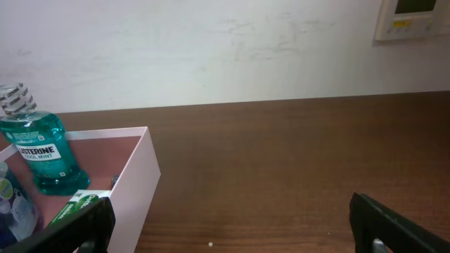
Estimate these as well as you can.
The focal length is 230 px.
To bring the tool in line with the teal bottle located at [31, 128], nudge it left.
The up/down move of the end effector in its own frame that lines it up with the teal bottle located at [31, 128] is 53 millimeters down.
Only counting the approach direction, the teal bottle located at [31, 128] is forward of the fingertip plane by 190 millimeters.
